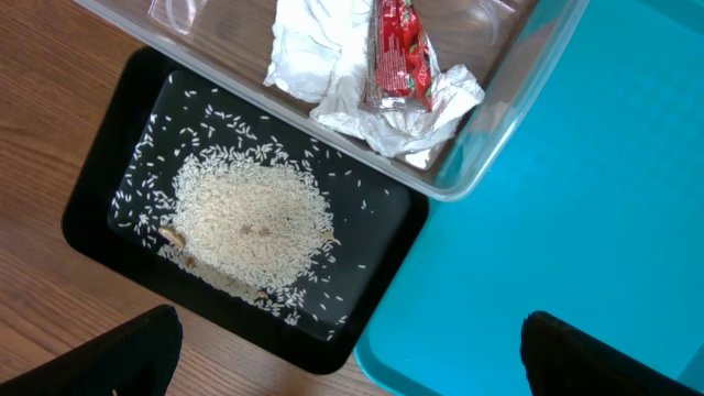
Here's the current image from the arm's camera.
- the red wrapper from gripper fingertips (cm): 21
- sideways move to the black tray located at (299, 344) (cm; count right as positive): -5
- the teal tray located at (570, 240) approach depth from the fingertips (cm): 20
- sideways offset of the teal tray located at (570, 240) from fingertips (cm; positive means right): +20
